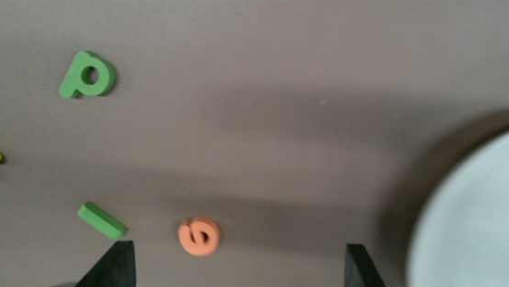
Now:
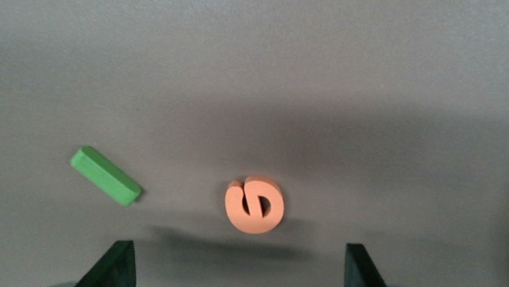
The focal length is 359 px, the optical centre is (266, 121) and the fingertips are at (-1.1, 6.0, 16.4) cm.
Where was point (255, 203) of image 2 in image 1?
[198, 236]
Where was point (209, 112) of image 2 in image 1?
[164, 177]
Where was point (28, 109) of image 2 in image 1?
[48, 179]
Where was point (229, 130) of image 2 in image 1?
[178, 188]
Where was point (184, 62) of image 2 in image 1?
[146, 147]
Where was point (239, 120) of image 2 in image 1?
[184, 182]
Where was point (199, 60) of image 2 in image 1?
[156, 145]
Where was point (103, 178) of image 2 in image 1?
[99, 222]
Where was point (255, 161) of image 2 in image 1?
[196, 207]
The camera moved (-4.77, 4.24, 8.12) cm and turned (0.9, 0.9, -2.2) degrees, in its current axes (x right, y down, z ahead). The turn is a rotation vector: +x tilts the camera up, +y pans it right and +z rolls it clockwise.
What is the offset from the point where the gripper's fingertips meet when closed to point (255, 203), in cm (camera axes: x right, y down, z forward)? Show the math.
In image 1: (198, 236)
Lens distortion: small
With the camera's turn undone = (198, 236) rotated by (-0.9, -0.9, 2.2) degrees = (187, 240)
Shift in x = 187 - 255 = -68 px
Pixels from centre = 187 - 266 = -79 px
Depth = (focal length × move right - pixels from centre × move ahead) / shift = (359 × (-4.77) - (-79) × 8.12) / (-68) = (-1712.43 - (-641.48)) / (-68) = -1070.95 / (-68) = 15.7 cm
Right of the camera = (x - centre x) × depth / focal length = (255 - 266) × 15.7 / 359 = -0.5 cm
Down from the camera = (y - centre y) × depth / focal length = (203 - 121) × 15.7 / 359 = 3.6 cm
Offset = (right, down, depth) - fingertips = (-0.5, 3.6, 15.7) - (-1.1, 6.0, 16.4) = (0.6, -2.4, -0.7) cm
Between the fingers? no
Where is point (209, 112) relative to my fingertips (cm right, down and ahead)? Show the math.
In image 1: (164, 177)
Lens distortion: small
With the camera's turn undone = (164, 177) rotated by (-0.9, -0.9, 2.2) degrees = (155, 179)
Shift in y = 179 - 112 = 67 px
Pixels from centre = 179 - 121 = 58 px
Depth = (focal length × move down - pixels from centre × move ahead) / shift = (359 × 4.24 - 58 × 8.12) / 67 = (1522.16 - 470.96) / 67 = 1051.2 / 67 = 15.7 cm
Right of the camera = (x - centre x) × depth / focal length = (209 - 266) × 15.7 / 359 = -2.5 cm
Down from the camera = (y - centre y) × depth / focal length = (112 - 121) × 15.7 / 359 = -0.4 cm
Offset = (right, down, depth) - fingertips = (-2.5, -0.4, 15.7) - (-1.1, 6.0, 16.4) = (-1.4, -6.4, -0.7) cm
Between the fingers? no
